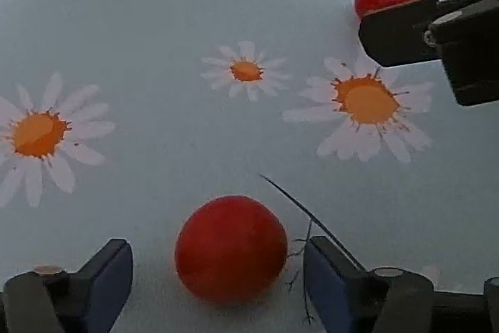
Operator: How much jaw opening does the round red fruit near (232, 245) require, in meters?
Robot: 0.033 m
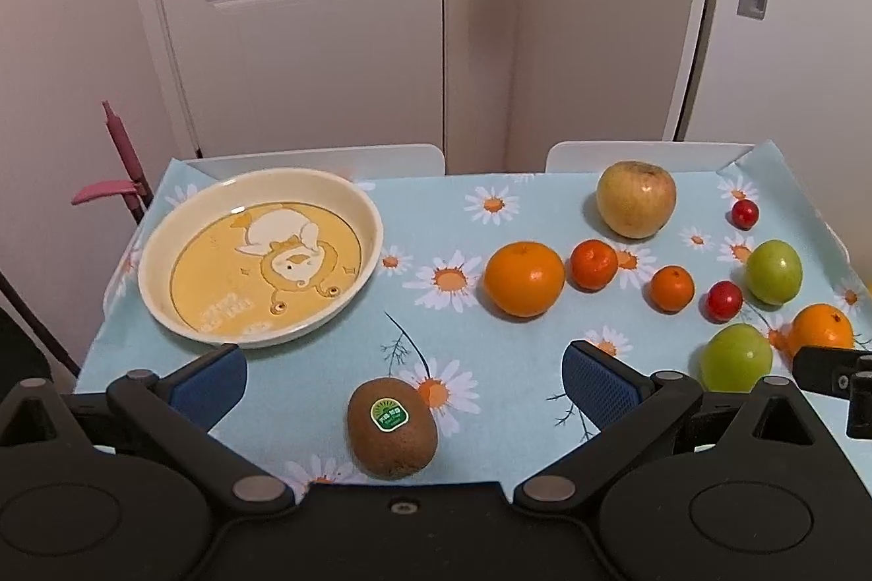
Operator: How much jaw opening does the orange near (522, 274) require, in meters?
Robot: 0.056 m
